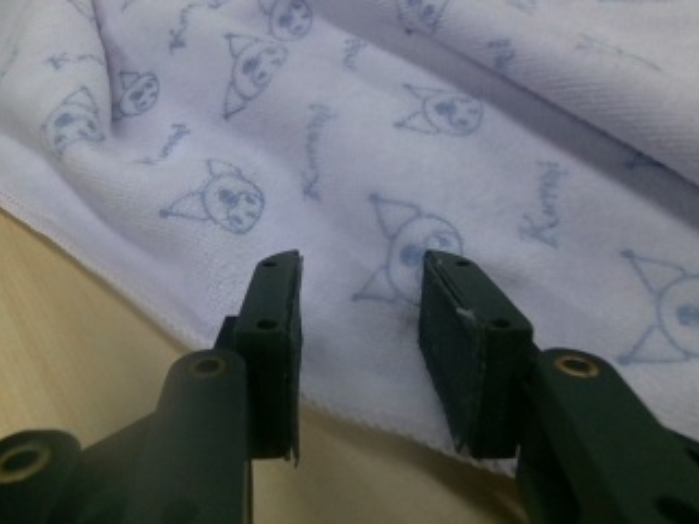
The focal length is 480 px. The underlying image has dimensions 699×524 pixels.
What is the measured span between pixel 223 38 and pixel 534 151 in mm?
113

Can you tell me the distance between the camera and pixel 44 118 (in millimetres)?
152

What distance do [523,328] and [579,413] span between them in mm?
15

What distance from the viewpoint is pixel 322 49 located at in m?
0.164

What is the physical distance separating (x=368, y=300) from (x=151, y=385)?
0.063 meters

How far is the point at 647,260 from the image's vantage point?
101 millimetres

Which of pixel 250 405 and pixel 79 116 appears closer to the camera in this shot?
pixel 250 405

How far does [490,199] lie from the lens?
0.114 m

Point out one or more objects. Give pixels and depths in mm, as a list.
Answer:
- towel [514, 132]: 125 mm

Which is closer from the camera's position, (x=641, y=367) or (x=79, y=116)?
(x=641, y=367)

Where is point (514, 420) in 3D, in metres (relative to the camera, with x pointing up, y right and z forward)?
(-0.025, 0.026, 0.076)

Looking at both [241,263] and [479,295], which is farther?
[241,263]

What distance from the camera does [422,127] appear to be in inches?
5.25

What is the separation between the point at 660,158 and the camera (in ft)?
0.345

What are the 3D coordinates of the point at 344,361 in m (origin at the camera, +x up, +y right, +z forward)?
(-0.021, -0.001, 0.100)

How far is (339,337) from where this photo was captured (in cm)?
10.4

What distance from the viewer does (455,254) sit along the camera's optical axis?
108 mm

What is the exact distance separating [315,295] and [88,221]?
0.283ft
